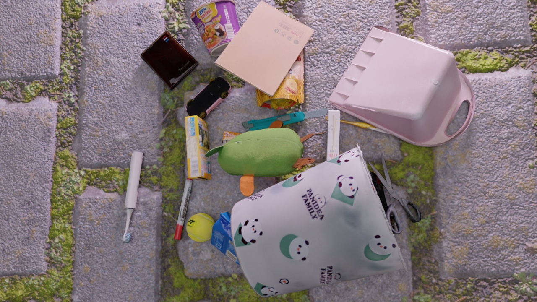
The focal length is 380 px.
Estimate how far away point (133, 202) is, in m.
0.911
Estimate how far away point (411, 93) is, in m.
0.797
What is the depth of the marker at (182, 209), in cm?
90.8
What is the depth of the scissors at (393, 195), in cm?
82.1
